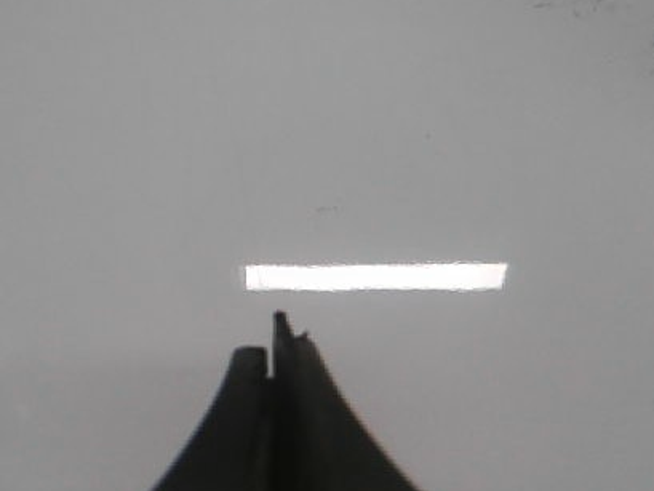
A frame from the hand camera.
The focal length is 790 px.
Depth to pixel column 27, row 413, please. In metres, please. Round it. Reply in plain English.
0.33m from the camera.
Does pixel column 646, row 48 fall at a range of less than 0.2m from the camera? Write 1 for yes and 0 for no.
0
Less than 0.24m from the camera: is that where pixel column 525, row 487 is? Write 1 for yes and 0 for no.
0
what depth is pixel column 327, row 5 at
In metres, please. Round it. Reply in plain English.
0.34m, roughly.
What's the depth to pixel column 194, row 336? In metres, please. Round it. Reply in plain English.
0.33m.
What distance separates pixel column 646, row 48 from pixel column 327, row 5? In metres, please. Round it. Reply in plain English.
About 0.14m.
